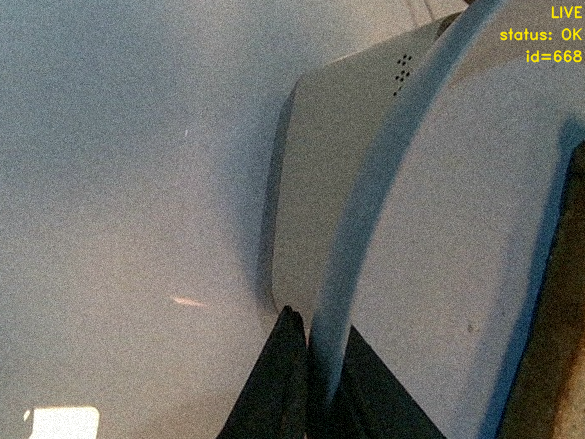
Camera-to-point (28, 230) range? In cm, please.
32.2 centimetres
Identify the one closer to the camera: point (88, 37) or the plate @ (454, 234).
the plate @ (454, 234)
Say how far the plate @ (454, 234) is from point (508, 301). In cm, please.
3.3 centimetres
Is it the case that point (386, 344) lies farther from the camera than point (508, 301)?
no
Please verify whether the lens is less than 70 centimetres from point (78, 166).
yes
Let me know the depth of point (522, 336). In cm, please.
15.0 centimetres
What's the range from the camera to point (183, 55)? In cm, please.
40.4 centimetres
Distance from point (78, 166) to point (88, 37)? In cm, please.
9.5 centimetres
